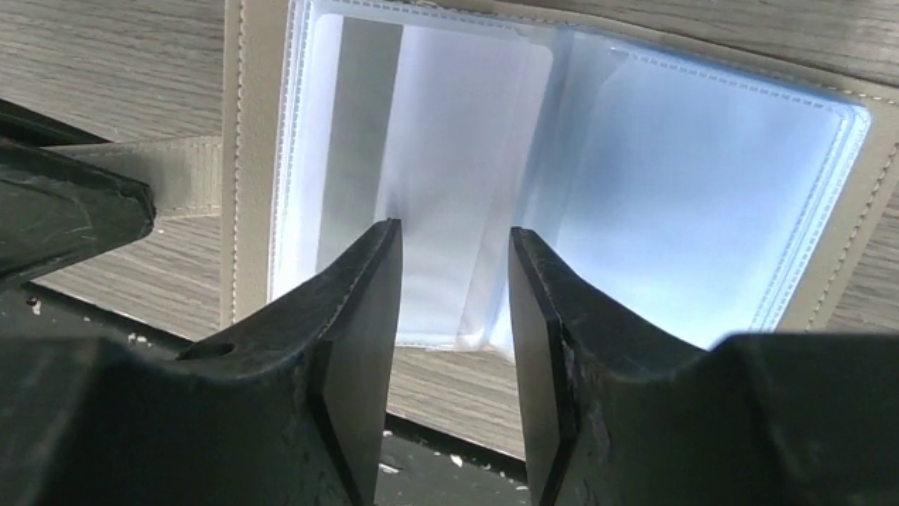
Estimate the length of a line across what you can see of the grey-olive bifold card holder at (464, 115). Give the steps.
True size ≈ 15.6 cm
Opposite edges: (223, 141), (870, 230)
Apparent size = √((870 − 223)² + (230 − 141)²) = 653 px
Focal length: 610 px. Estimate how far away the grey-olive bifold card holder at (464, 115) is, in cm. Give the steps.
Distance = focal length × true size ÷ apparent size = 610 × 15.6 ÷ 653 = 14.6 cm
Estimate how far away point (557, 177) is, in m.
0.150
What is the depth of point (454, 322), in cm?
16.8
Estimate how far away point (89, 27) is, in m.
0.201
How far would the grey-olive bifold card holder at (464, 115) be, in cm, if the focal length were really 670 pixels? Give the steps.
Distance = focal length × true size ÷ apparent size = 670 × 15.6 ÷ 653 = 16.0 cm
